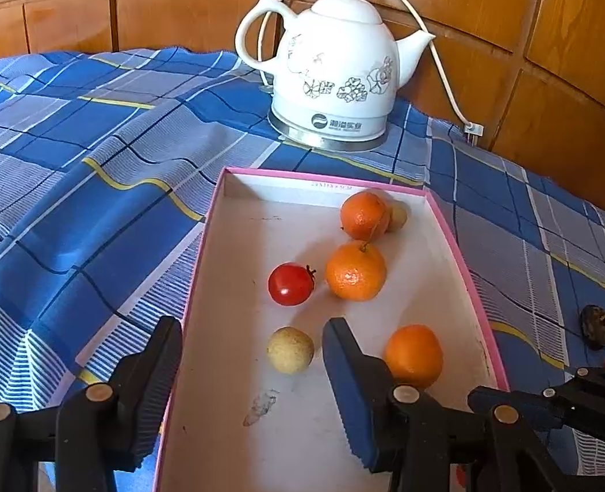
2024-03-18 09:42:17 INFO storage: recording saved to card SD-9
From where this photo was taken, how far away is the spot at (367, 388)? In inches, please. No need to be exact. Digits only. 3
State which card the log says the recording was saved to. Card SD-9
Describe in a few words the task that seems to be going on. Picking up fruit
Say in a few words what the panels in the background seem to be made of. Varnished wood
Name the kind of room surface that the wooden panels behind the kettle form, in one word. Wall
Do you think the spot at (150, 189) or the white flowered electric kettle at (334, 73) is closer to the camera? spot at (150, 189)
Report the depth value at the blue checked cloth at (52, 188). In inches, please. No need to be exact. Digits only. 10
